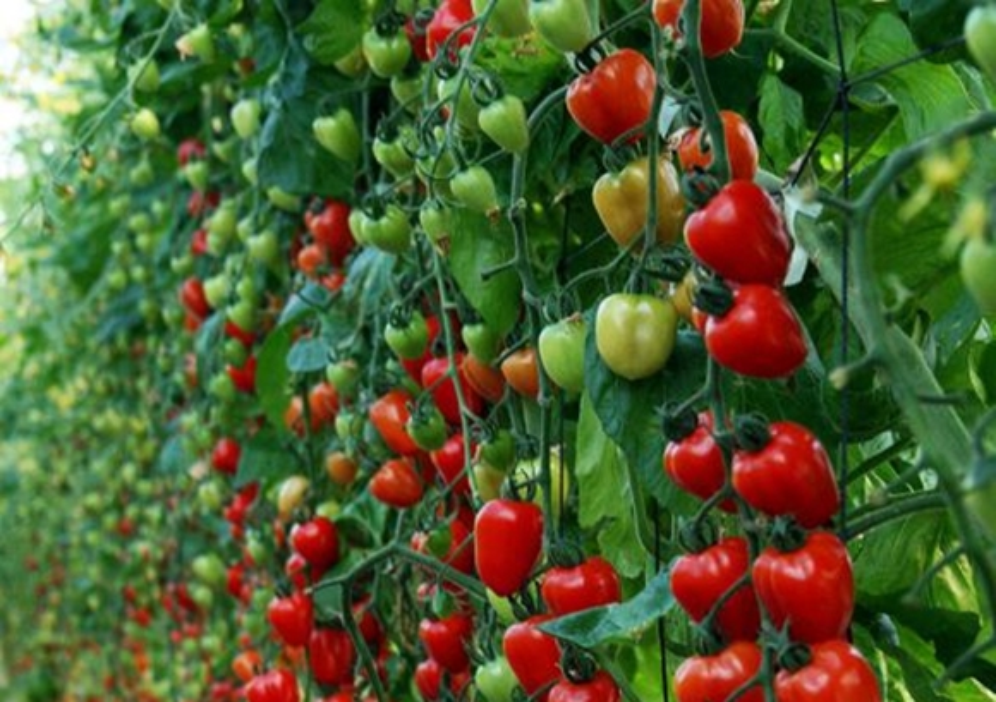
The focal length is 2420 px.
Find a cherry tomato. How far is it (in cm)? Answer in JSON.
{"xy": [756, 333], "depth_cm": 83.5}
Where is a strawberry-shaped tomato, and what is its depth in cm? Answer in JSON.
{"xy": [785, 472], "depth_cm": 82.9}
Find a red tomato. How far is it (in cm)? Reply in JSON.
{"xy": [715, 586], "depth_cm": 86.6}
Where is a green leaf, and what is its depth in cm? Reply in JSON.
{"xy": [607, 495], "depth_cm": 108.0}
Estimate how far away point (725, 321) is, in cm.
84.3
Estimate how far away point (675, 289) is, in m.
0.961
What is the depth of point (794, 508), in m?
0.837
